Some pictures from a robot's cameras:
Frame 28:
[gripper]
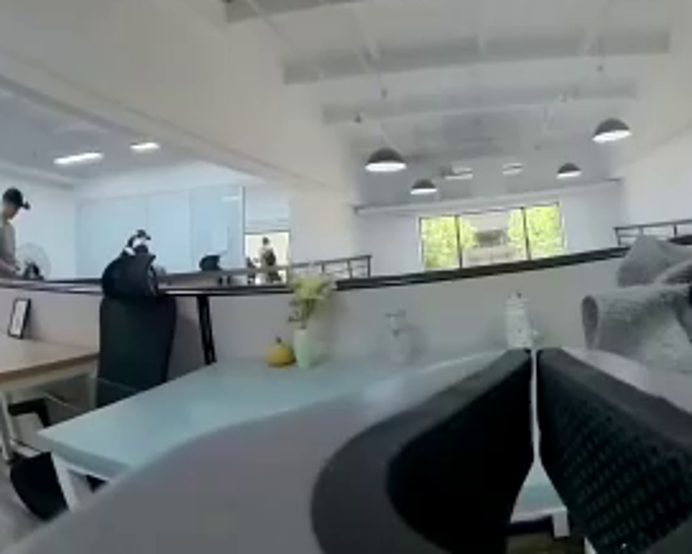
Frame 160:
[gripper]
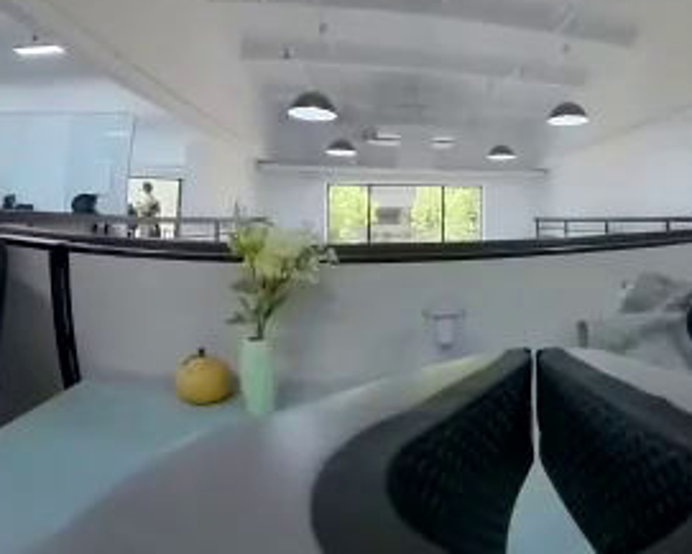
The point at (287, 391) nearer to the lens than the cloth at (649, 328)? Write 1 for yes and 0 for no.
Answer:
0
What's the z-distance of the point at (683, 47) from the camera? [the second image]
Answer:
2.67 m
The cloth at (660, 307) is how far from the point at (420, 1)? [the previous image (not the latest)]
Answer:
4.39 m
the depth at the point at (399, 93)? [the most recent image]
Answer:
5.60 m
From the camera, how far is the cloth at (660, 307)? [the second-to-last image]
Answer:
0.15 m
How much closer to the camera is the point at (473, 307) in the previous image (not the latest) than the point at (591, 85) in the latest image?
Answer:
3.18 m
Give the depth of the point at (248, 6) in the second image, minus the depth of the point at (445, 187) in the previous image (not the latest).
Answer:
-1.52 m
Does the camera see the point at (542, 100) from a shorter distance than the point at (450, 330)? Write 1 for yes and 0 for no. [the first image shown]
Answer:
0
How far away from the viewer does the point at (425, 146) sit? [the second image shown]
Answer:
5.49 m
